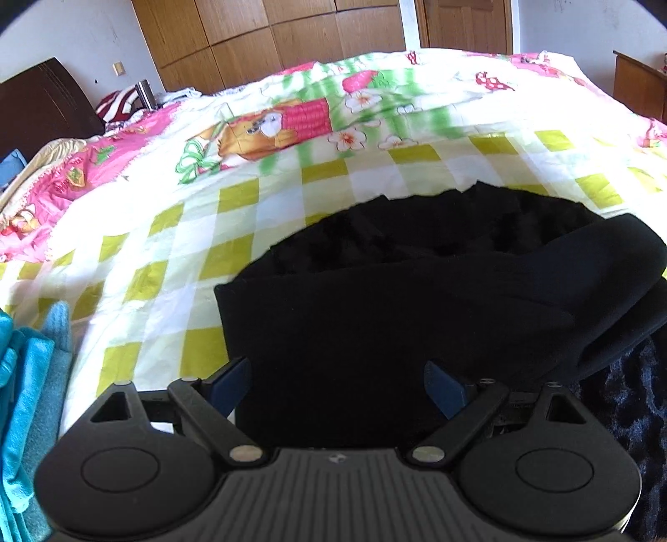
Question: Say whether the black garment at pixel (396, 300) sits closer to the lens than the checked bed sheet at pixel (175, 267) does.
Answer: Yes

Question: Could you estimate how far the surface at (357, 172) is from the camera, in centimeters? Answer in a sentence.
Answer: From where the picture was taken, the surface at (357, 172) is about 32.8 cm away.

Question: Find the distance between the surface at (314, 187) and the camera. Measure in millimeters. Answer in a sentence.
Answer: Relative to the camera, the surface at (314, 187) sits at a depth of 326 mm.

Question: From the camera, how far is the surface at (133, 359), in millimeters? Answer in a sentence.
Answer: Seen from the camera, the surface at (133, 359) lies at a depth of 225 mm.

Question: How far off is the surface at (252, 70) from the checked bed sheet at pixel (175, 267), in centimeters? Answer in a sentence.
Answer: The estimated distance from the surface at (252, 70) to the checked bed sheet at pixel (175, 267) is 192.3 cm.

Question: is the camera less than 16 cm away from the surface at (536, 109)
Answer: No

